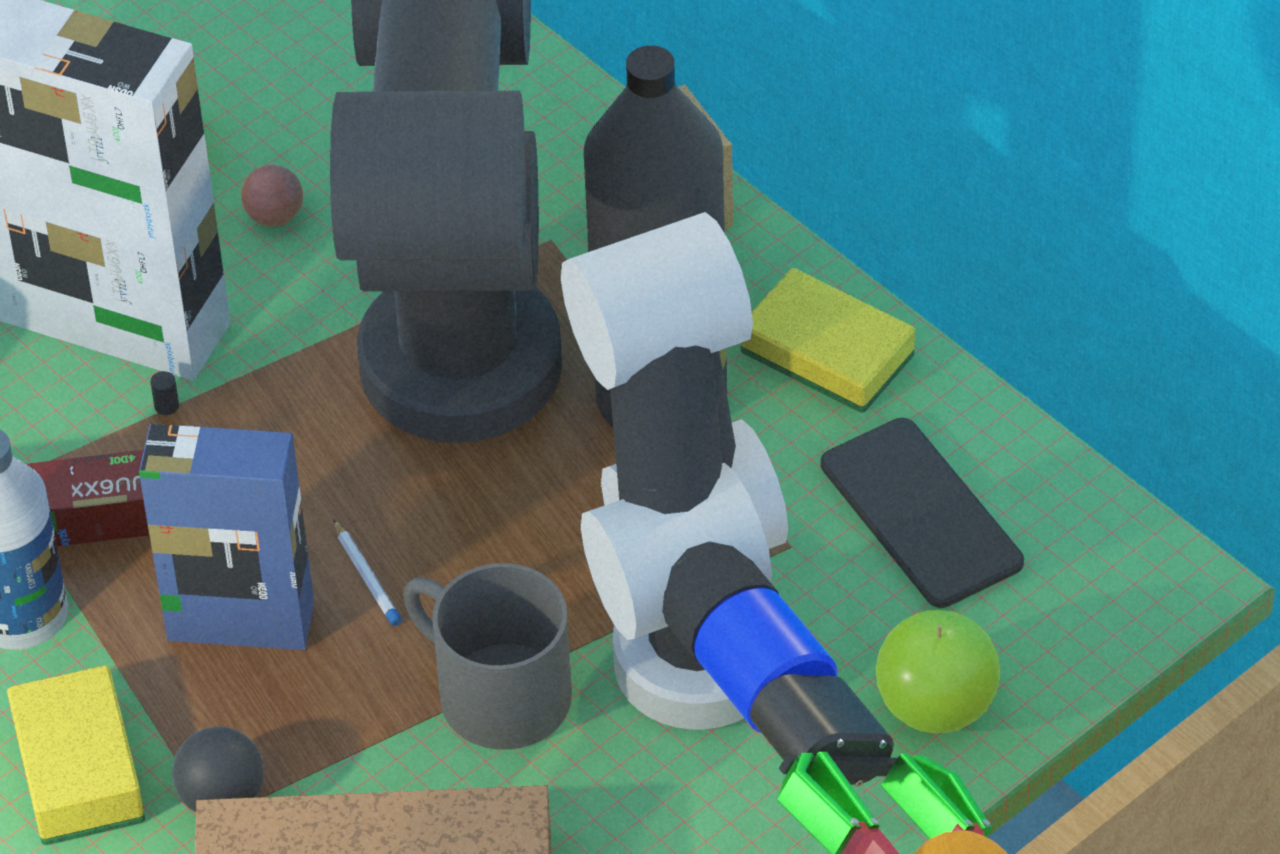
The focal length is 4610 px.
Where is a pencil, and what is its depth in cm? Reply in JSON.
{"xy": [368, 575], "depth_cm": 297.1}
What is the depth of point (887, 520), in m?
2.990
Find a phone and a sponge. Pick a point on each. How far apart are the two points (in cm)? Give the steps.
Phone: at (922, 512), depth ~ 299.3 cm
Sponge: at (76, 755), depth ~ 284.7 cm
Difference across the image ~ 55.1 cm
Depth difference = 299.3 - 284.7 = 14.6 cm
Total distance = sqrt(difference across the image**2 + depth difference**2) = sqrt(55.1**2 + 14.6**2) = 57.0 cm
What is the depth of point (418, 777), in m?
2.876
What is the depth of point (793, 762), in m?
2.583
